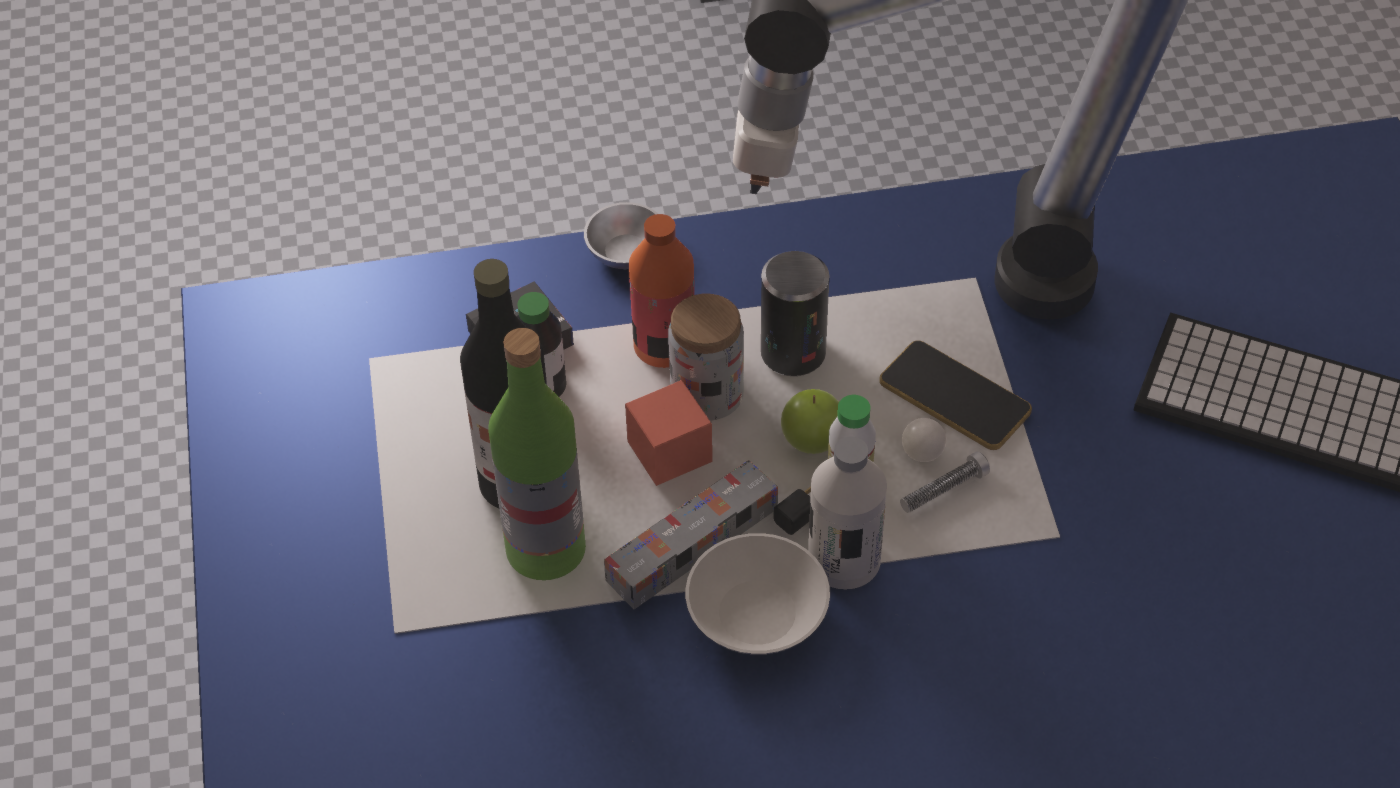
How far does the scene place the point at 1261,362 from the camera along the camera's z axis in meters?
2.228

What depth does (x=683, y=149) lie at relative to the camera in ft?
11.239

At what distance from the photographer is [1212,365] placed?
2.222 meters

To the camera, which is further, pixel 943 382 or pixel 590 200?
pixel 590 200

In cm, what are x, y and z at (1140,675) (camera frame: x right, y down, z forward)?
(39.8, 25.5, 201.7)

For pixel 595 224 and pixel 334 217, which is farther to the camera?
pixel 334 217

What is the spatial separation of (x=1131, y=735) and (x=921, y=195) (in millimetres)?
682

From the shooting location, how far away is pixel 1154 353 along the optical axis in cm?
223.9

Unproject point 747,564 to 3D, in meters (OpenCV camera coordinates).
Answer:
(0.044, 0.159, 2.080)

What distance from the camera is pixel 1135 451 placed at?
2.177 metres

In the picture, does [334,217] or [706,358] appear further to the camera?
[334,217]

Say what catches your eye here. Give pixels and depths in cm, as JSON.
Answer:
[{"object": "jar", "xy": [708, 352], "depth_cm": 212.2}, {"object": "bowl", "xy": [616, 232], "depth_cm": 236.2}]

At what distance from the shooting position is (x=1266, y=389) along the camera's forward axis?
7.224ft

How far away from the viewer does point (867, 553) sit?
204.2 cm

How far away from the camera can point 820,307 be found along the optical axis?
216.9cm

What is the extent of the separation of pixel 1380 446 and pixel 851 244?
1.888ft

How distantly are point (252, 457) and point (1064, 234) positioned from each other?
0.827 m

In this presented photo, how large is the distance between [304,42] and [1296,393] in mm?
1939
